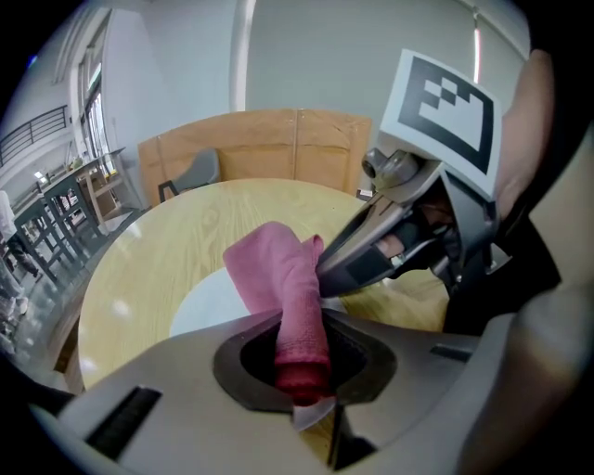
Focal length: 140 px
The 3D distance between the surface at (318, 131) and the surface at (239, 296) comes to 34.4 in.
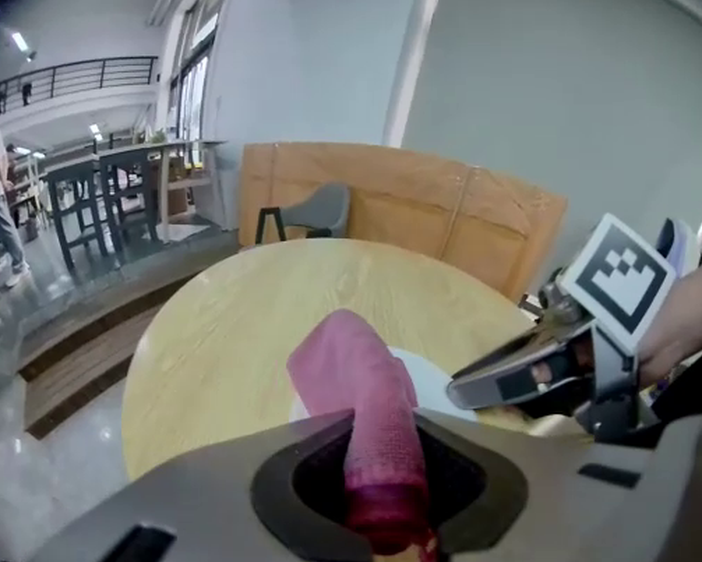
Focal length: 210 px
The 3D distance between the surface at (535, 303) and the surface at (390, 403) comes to 52.0 in.
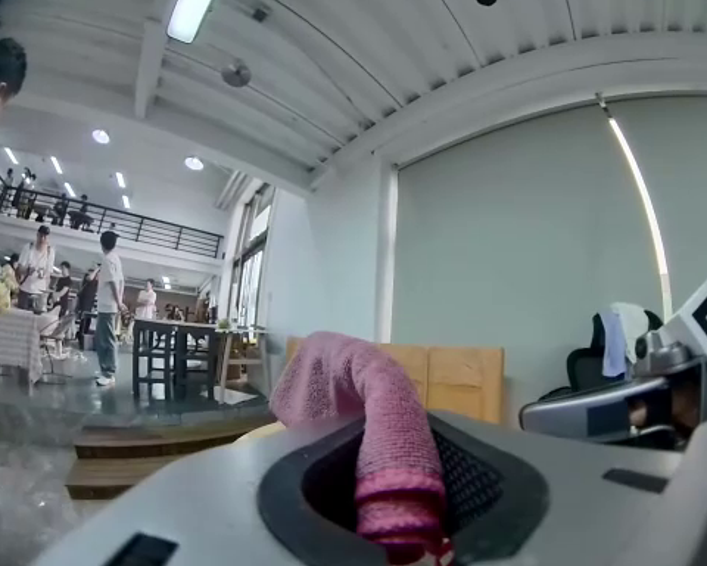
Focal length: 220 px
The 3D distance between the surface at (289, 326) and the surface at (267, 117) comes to 85.1 in.
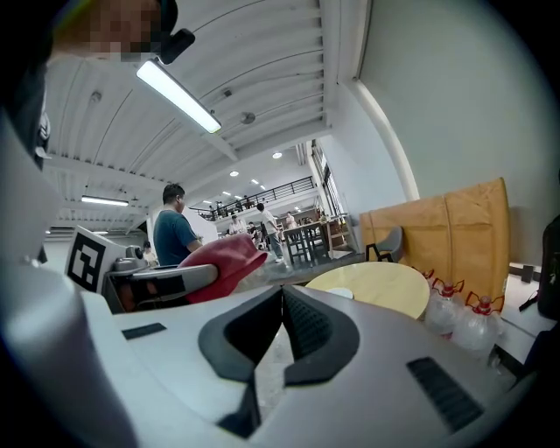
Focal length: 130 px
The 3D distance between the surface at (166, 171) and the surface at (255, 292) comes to 138.1 in.
